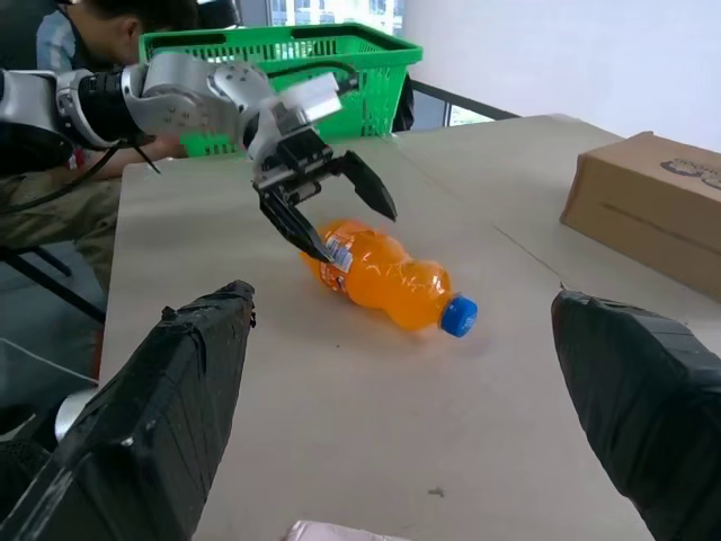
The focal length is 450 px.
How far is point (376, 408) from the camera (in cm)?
28.2
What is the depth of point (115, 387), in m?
0.06
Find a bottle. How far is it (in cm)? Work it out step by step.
Position in the image: (372, 269)
Edges: (324, 243), (471, 325)
Size in pixels = sqrt((471 - 324)^2 + (325 - 243)^2) = 168 px
Physical size: about 12.5 cm
Depth = focal length * physical size / size in pixels = 450 * 12.5 / 168 = 33.5 cm
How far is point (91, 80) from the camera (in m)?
0.37
